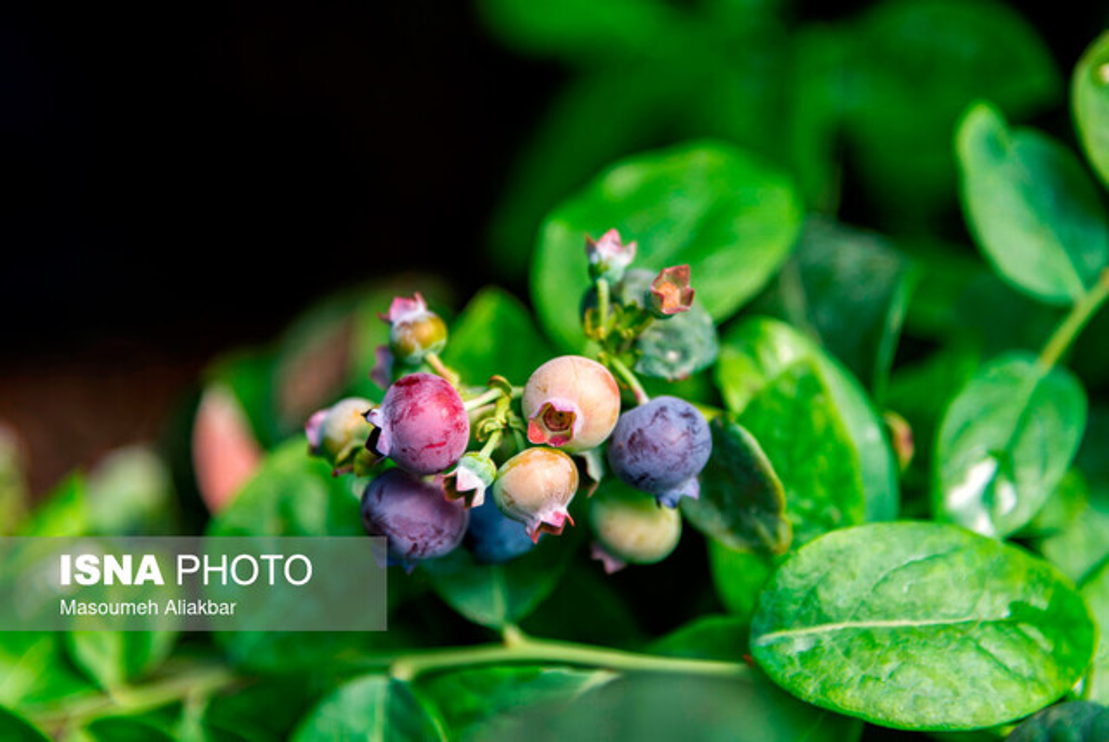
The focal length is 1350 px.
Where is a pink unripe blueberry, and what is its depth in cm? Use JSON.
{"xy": [421, 423], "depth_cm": 16.2}
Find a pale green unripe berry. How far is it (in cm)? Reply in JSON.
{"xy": [538, 489], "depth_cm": 16.2}
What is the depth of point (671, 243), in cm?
22.0
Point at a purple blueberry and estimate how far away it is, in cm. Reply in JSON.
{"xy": [661, 449], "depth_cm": 16.7}
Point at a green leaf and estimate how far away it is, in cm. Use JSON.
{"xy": [920, 626], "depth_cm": 17.6}
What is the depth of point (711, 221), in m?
0.223
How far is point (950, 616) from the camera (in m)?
0.176
